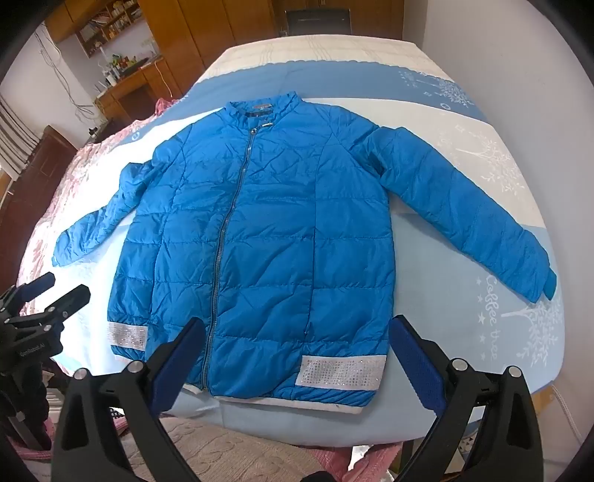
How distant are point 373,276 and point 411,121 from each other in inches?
13.96

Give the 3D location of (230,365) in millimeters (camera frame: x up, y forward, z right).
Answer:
(-124, 221, -73)

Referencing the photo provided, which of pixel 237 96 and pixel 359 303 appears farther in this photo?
pixel 237 96

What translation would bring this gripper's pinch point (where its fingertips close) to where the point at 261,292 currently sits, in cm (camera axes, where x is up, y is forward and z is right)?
(-0.9, 12.1, -4.2)

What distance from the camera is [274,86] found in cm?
47.2

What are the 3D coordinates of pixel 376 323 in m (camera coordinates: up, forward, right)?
(-0.076, 0.224, 0.084)

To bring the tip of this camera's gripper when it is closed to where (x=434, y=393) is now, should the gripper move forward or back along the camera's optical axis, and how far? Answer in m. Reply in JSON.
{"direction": "back", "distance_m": 0.071}

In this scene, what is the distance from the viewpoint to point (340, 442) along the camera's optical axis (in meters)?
0.19

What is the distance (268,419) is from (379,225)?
0.27 meters

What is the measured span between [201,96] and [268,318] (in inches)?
25.52

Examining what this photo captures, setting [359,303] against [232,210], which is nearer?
[359,303]

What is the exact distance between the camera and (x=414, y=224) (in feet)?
0.93

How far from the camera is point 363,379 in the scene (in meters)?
0.20

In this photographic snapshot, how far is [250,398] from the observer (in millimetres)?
212

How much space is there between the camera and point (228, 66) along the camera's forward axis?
60.3 cm

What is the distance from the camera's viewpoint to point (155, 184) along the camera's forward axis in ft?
1.18

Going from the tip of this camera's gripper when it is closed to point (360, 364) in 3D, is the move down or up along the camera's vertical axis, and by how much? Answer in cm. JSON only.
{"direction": "down", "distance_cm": 8.0}

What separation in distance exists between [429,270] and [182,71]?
240.4cm

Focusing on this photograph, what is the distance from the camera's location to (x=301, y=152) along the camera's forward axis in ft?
1.13

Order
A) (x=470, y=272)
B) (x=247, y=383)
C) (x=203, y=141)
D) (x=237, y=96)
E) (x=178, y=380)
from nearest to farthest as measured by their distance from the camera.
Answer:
(x=178, y=380)
(x=247, y=383)
(x=470, y=272)
(x=203, y=141)
(x=237, y=96)

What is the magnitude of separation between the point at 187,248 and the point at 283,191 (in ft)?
0.51

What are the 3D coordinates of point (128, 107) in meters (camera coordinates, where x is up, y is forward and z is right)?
(1.579, 1.584, -1.845)

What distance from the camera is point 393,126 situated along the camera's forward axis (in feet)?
1.20

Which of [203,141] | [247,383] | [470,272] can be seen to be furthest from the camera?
[203,141]

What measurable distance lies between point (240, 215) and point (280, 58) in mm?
675

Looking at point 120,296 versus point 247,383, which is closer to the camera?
point 247,383

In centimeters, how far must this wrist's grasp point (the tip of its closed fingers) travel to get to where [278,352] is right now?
11.9
